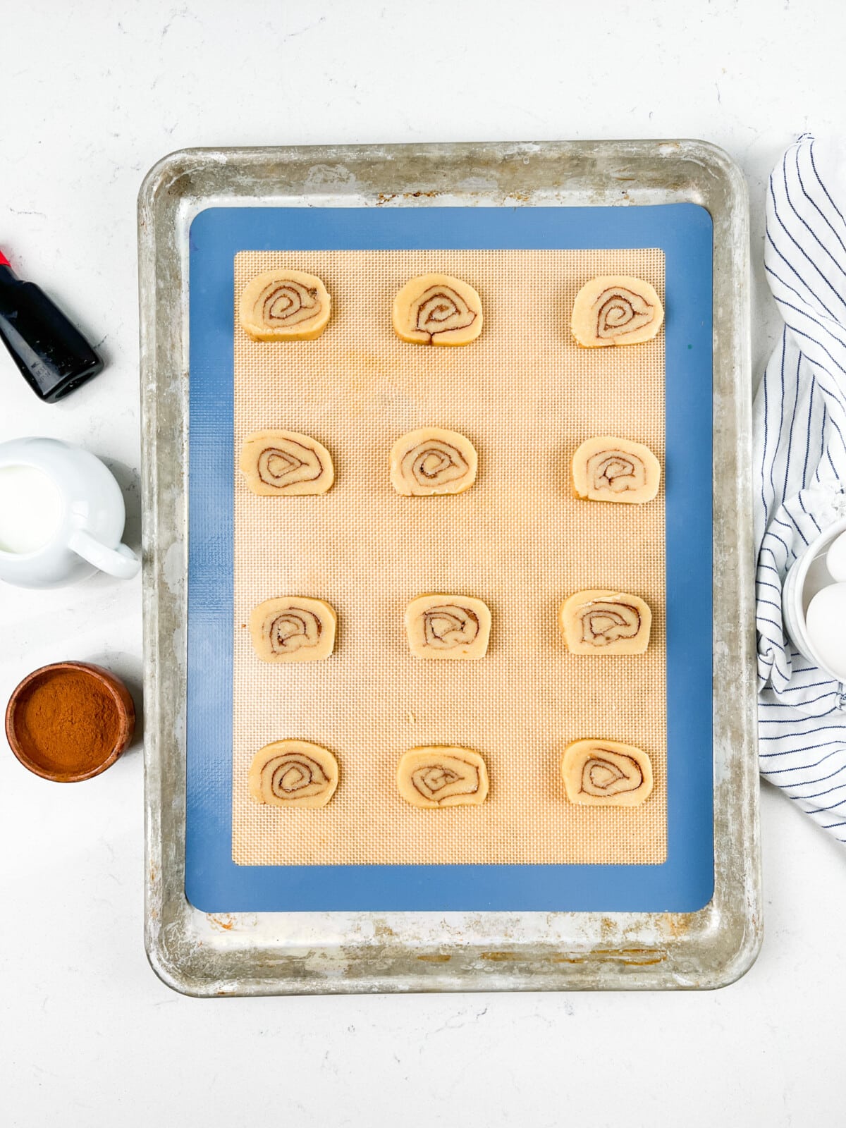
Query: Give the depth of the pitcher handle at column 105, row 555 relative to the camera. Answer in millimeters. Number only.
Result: 497
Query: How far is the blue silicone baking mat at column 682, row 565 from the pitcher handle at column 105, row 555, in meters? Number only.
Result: 0.315
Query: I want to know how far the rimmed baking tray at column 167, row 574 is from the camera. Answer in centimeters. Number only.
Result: 54.7
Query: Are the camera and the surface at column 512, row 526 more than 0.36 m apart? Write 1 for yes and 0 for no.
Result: 1
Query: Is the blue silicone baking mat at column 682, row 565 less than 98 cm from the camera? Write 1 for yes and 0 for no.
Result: 1
